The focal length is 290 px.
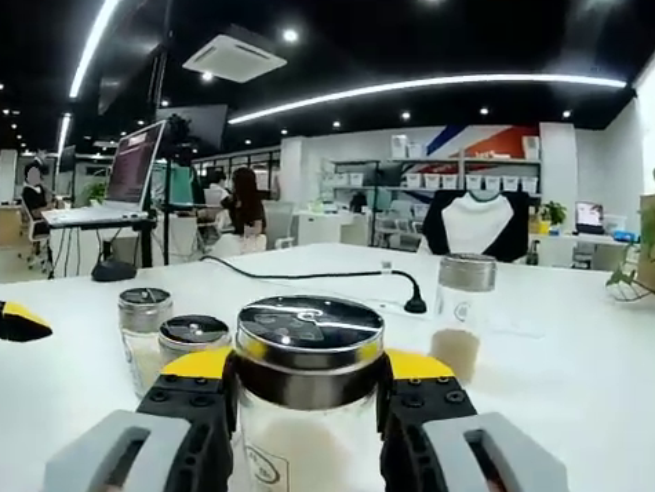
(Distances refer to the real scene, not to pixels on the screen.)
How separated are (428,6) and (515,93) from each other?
263.2cm

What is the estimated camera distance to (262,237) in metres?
2.361

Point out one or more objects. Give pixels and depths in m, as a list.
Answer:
- plug (415, 301): 0.434 m

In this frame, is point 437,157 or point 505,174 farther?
point 437,157

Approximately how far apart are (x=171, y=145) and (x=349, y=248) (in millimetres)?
1418

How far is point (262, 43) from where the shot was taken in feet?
8.158

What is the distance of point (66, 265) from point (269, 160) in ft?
16.524

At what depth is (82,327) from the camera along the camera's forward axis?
0.257 metres

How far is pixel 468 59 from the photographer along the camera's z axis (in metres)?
2.840

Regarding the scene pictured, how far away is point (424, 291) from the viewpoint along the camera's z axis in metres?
0.552

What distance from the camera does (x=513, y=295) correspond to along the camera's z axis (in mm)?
505

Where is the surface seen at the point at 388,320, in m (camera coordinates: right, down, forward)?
(0.088, 0.108, 0.406)

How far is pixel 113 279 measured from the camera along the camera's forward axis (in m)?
0.442

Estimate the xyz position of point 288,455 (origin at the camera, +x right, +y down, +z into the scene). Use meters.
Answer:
(-0.013, 0.081, 0.090)

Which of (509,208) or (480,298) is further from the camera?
(509,208)

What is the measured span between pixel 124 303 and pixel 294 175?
19.264ft

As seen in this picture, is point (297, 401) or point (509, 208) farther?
point (509, 208)

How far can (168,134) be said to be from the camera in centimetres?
162.4
